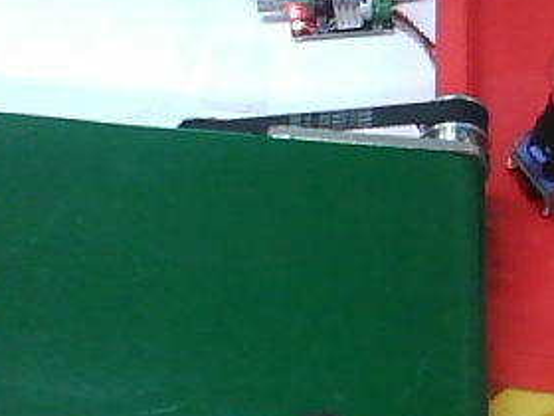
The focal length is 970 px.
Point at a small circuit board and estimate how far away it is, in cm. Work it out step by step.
Position in the image: (355, 6)
Opposite edges: (260, 11), (390, 0)
Apparent size = sqrt((390 - 260)^2 + (11 - 0)^2) = 130 px
Real size ≈ 6.2 cm
Depth = focal length * real size / apparent size = 970 * 6.2 / 130 = 46.3 cm
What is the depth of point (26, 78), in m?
0.44
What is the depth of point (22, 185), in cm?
32.9
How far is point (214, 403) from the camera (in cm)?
29.2
